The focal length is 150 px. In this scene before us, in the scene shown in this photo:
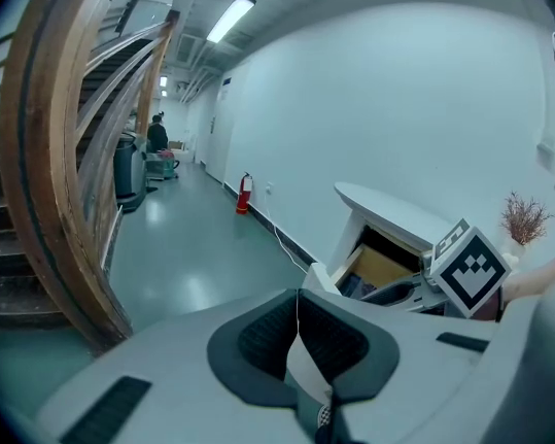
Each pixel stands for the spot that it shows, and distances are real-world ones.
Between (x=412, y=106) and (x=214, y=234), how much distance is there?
175.5 centimetres

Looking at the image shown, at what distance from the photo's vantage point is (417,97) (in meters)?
0.489

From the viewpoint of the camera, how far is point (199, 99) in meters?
4.434

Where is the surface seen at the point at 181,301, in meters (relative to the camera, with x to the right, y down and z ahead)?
(-0.558, 0.457, 0.800)

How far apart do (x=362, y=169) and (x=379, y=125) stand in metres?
0.290

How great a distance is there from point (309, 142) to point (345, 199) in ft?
3.264

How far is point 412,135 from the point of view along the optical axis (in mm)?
571

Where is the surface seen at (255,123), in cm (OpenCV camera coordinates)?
(-28.9, -120.1, 171.2)

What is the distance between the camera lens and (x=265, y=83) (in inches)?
59.83

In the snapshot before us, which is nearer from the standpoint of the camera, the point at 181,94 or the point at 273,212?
the point at 273,212

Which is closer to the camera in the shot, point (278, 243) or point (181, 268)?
point (181, 268)

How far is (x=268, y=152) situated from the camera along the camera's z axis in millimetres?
1572

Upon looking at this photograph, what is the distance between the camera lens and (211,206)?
1.957 m

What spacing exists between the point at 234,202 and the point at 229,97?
76.53 inches

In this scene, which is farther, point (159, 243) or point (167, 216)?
point (167, 216)

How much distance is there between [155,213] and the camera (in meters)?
1.498

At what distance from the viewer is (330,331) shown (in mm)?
69

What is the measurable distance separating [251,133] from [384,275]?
2012mm

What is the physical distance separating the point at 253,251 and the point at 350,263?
3.580 ft

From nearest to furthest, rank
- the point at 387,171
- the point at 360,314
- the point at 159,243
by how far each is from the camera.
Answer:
1. the point at 360,314
2. the point at 387,171
3. the point at 159,243

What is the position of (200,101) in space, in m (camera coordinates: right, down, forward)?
(-2.755, -4.029, 4.283)

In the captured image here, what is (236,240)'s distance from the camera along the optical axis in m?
1.437

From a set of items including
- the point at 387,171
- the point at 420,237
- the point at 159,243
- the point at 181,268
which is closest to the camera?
the point at 420,237
